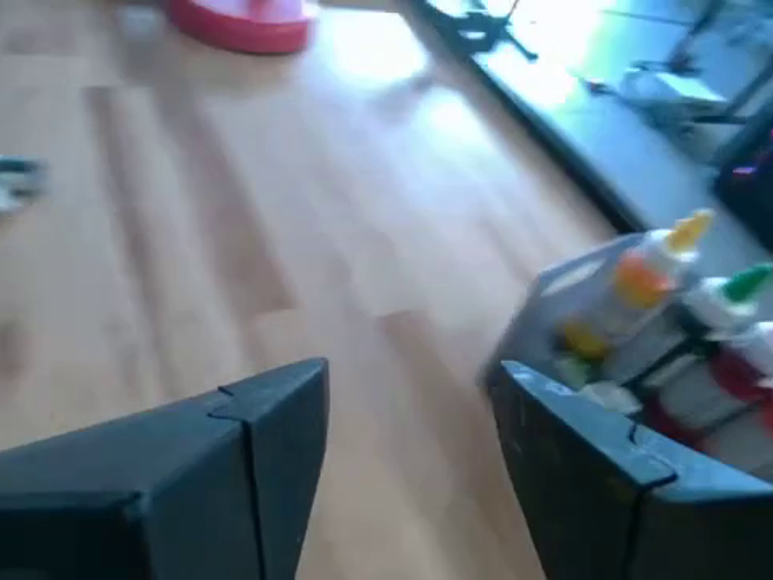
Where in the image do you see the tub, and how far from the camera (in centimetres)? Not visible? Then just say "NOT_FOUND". (682, 355), 30.7 centimeters
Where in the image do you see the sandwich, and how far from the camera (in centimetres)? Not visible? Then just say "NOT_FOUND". NOT_FOUND
